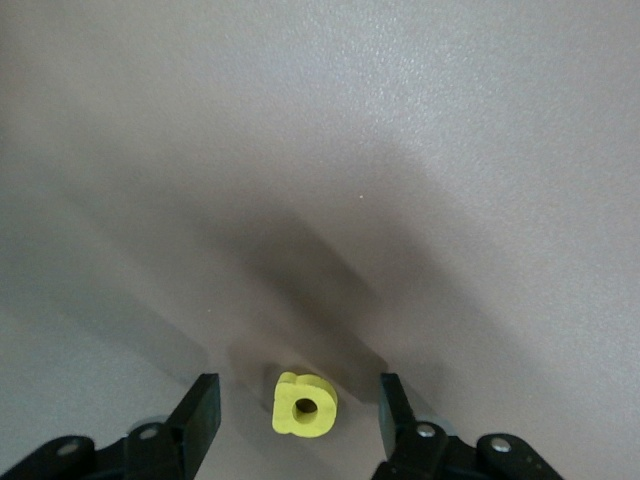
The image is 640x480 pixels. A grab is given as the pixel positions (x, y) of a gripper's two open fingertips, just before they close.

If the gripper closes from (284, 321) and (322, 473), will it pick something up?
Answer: Yes

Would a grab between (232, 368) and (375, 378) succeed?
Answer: No

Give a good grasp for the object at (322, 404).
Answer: [[248, 397], [362, 407]]

